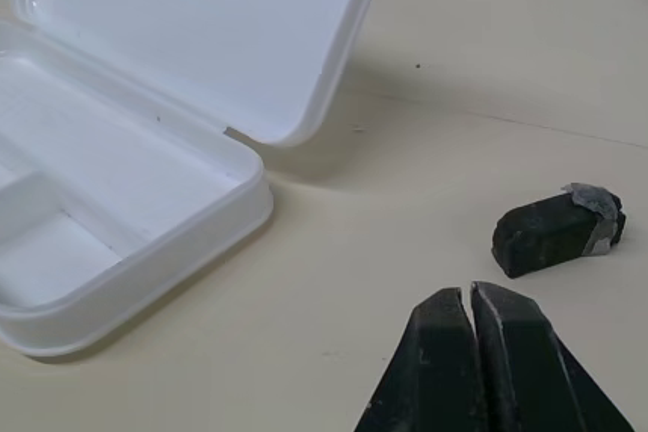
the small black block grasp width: 2.1 cm.
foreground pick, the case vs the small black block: The small black block.
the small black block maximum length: 4.2 cm.
